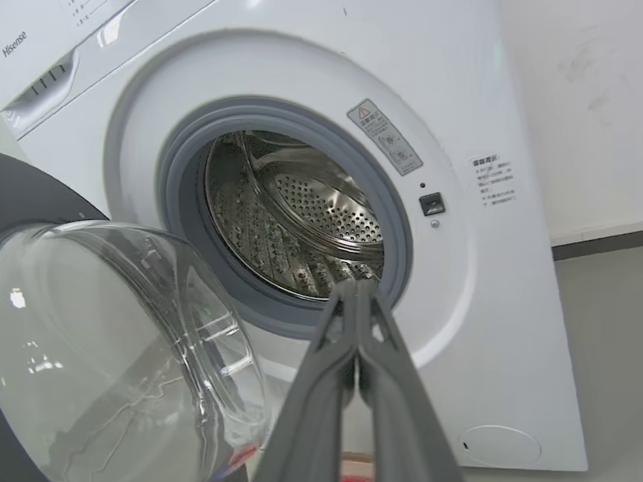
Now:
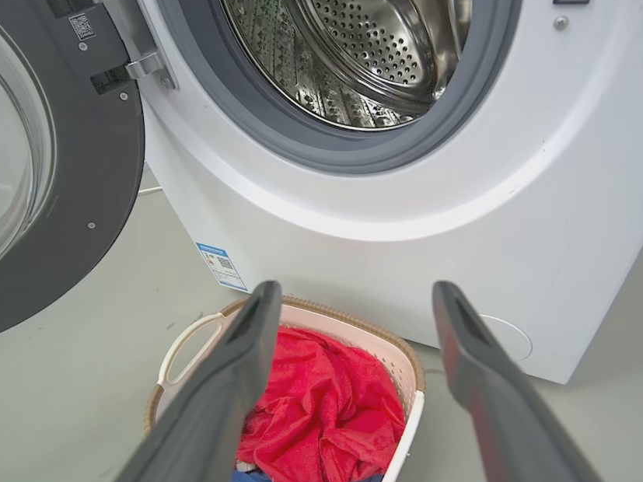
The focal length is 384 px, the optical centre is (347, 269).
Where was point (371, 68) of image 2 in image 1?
[345, 237]
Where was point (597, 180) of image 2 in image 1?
[506, 308]
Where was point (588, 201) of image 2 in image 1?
[509, 322]
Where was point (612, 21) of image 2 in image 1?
[463, 219]
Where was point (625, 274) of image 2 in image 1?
[568, 366]
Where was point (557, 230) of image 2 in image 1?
[500, 346]
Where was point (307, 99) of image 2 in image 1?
[301, 276]
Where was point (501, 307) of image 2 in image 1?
[493, 414]
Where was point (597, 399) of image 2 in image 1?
[622, 476]
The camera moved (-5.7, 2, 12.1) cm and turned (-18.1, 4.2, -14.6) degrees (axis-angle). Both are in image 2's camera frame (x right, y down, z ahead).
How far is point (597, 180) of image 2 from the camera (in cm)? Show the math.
Match in image 1: (506, 308)
Lens distortion: small
Without the rotation = (506, 308) rotated by (18.1, -4.2, 14.6) degrees = (475, 222)
Shift in x = 475 − 597 = -122 px
Pixels from centre = 475 − 347 = 128 px
Depth = (focal length × move right − pixels from centre × move ahead) ÷ shift = (384 × (-5.7) − 128 × 12.1) ÷ (-122) = (-2188.8 − 1548.8) ÷ (-122) = -3737.6 ÷ (-122) = 30.6 cm
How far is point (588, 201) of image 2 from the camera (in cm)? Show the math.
Match in image 1: (509, 322)
Lens distortion: small
Without the rotation = (509, 322) rotated by (18.1, -4.2, 14.6) degrees = (473, 236)
Shift in x = 473 − 588 = -115 px
Pixels from centre = 473 − 347 = 126 px
Depth = (focal length × move right − pixels from centre × move ahead) ÷ shift = (384 × (-5.7) − 126 × 12.1) ÷ (-115) = (-2188.8 − 1524.6) ÷ (-115) = -3713.4 ÷ (-115) = 32.3 cm
